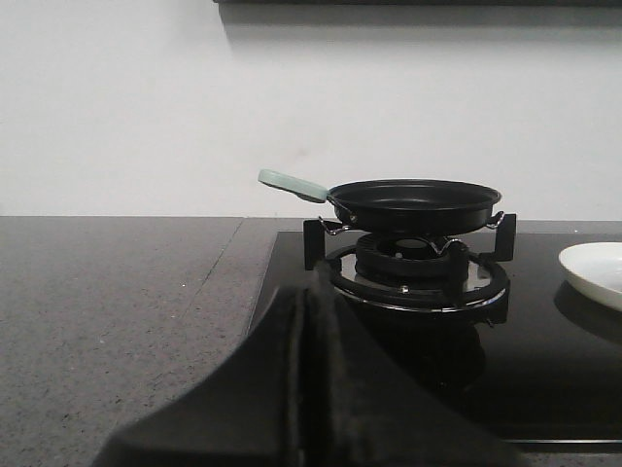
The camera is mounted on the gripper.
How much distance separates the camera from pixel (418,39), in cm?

69.0 centimetres

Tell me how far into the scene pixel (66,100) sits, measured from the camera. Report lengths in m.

0.719 metres

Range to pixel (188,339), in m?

0.370 metres

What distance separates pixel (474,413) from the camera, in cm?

27.7 centimetres

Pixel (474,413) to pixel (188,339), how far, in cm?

21.2 centimetres

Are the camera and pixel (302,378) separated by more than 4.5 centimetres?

yes

